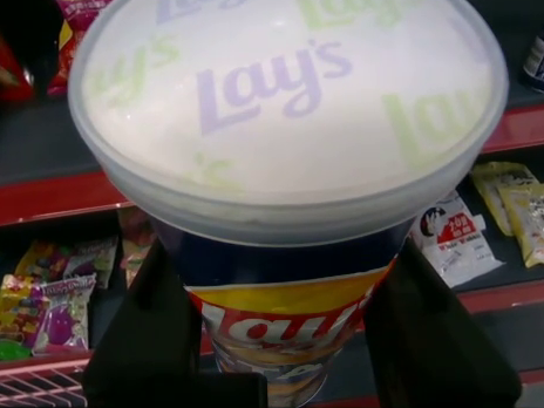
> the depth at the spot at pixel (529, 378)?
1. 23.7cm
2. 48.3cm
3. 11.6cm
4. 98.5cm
4
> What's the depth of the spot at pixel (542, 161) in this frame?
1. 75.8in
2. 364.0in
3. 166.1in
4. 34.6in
4
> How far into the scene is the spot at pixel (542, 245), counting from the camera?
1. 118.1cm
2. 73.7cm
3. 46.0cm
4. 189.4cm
2
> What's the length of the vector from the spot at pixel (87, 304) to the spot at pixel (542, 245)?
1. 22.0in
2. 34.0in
2
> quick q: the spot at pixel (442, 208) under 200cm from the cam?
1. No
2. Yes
2
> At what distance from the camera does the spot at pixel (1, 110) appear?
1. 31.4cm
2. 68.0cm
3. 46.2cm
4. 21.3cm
3
